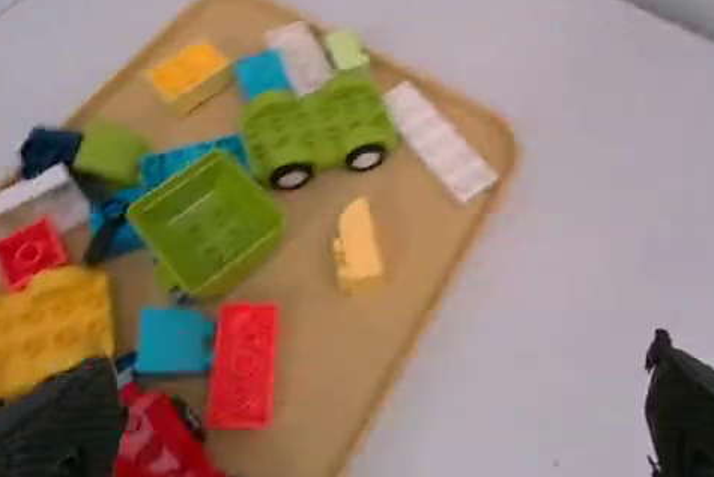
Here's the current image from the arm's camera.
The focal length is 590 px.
Test item: indicate whether the white block located at (438, 137) is located left or right of the gripper.
Answer: Right.
Of the yellow wheeled block located at (17, 336) and the tan tray located at (317, 363), which do my fingertips lie closer to?
Answer: The tan tray.
In the approach direction, what's the distance between the fingertips and the green open-topped box located at (208, 224)? Use m.
Answer: 0.219 m.
Which direction and how far sideways to align the fingertips with the small red block located at (29, 252)? Use m.
Answer: 0.201 m left.
How far to the left or right of where the gripper is pointing is the green open-topped box located at (208, 224)? Use m.
Answer: 0.101 m left.
In the photo, does the flat red block located at (245, 366) appear to the left of the hand?
Answer: Yes.
